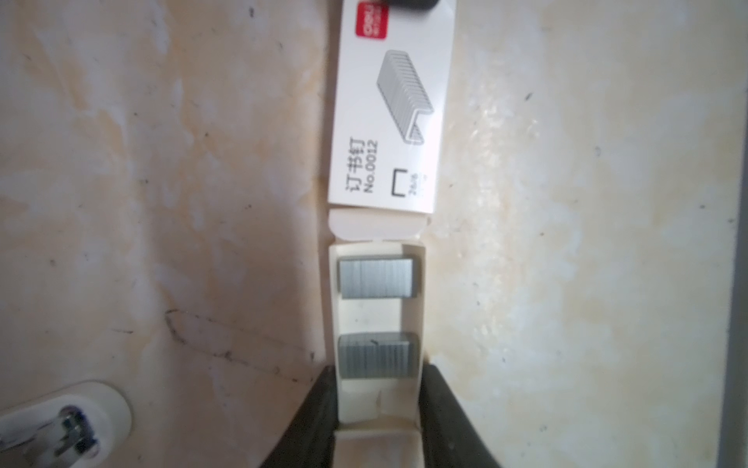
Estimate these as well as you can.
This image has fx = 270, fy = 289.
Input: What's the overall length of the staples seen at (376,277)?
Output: Looks like 2.4 centimeters.
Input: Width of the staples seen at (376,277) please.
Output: Best guess: 1.2 centimeters.
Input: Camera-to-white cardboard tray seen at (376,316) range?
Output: Somewhere near 8.8 centimeters.
